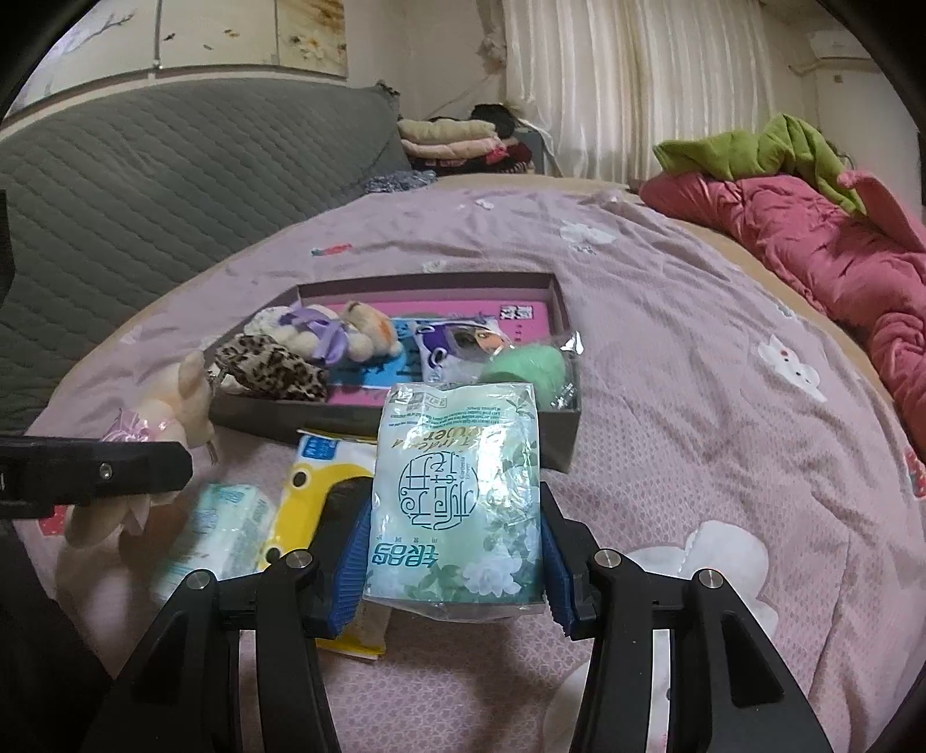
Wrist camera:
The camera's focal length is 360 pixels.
How wide is the tissue pack where the fingers would close on it?
a. 51 mm b. 82 mm
a.
For this image, determine the depth of the tissue pack.
a. 103 mm b. 18 mm c. 32 mm d. 58 mm
a.
